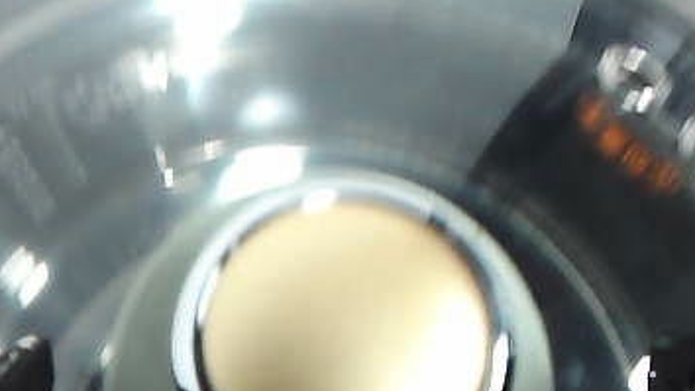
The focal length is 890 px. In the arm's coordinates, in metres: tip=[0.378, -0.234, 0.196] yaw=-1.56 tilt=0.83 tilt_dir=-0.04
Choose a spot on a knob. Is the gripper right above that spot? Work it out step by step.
Knob: at (348, 342)
Going straight down, the gripper lands at: (355, 364)
Gap right in the image: about -0.002 m
Gap up in the image: about -0.001 m
Image right, in the arm's axes = (cos(yaw), sin(yaw)) = (cos(-1.56), sin(-1.56)) = (0.011, -1.000)
Image up, in the arm's axes = (-sin(yaw), cos(yaw)) = (1.000, 0.011)
Move = gap right * image right + gap up * image up = -0.002 * (0.011, -1.000) + (-0.001) * (1.000, 0.011) = (-0.001, 0.002) m
Target = tip + move = (0.378, -0.234) + (-0.001, 0.002) = (0.377, -0.232) m
Distance to move = sqrt((-0.001)^2 + 0.002^2) = 0.002 m
Lined up (within 0.02 m)? 0.002 < 0.02, so yes
